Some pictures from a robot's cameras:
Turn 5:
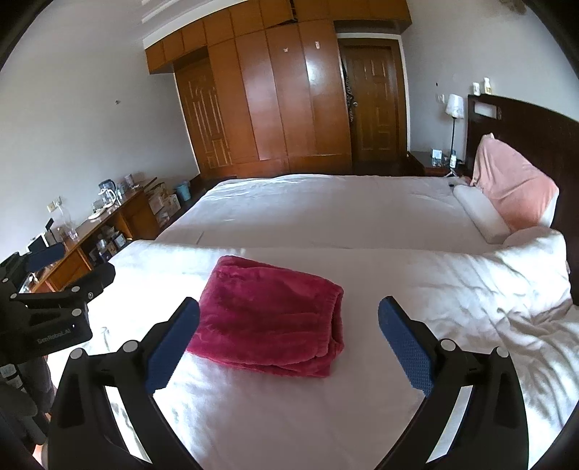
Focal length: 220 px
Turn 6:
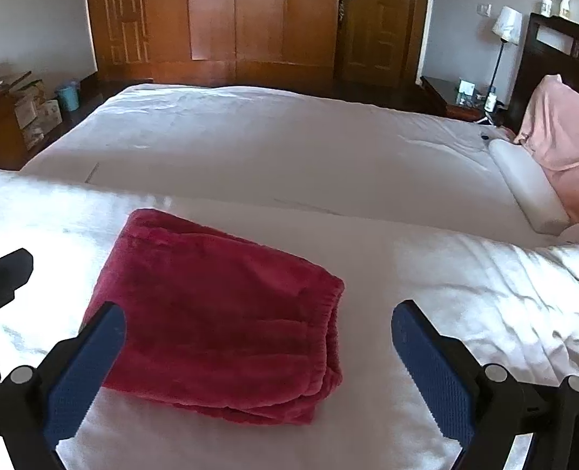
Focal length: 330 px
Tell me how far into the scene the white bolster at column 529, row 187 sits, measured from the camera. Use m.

1.0 m

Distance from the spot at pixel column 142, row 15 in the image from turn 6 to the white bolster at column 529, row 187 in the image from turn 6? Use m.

3.6 m

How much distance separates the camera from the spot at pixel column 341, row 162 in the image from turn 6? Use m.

1.1 m

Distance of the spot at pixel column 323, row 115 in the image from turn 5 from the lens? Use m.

2.6 m

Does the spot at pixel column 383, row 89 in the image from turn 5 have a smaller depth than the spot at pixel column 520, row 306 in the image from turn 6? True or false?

false

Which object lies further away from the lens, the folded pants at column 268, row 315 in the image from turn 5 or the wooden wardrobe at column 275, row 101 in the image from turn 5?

the wooden wardrobe

